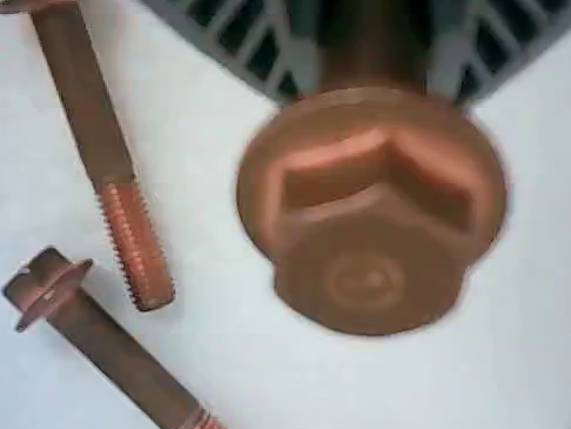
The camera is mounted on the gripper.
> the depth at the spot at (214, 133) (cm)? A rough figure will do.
Roughly 26 cm.
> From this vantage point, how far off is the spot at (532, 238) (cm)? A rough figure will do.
Roughly 25 cm.
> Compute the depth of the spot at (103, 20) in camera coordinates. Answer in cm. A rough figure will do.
Roughly 27 cm.
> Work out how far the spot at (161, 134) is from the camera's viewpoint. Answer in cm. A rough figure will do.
Roughly 26 cm.
